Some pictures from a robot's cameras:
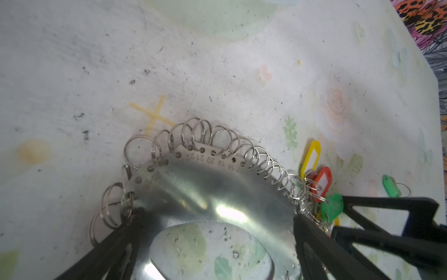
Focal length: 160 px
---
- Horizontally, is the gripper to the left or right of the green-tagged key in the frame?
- left
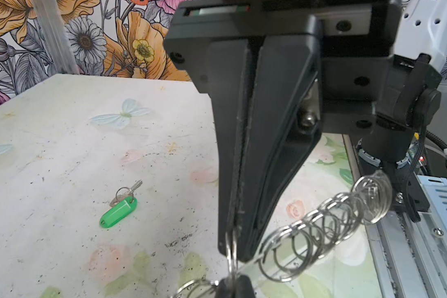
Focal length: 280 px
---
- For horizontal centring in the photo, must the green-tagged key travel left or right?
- right
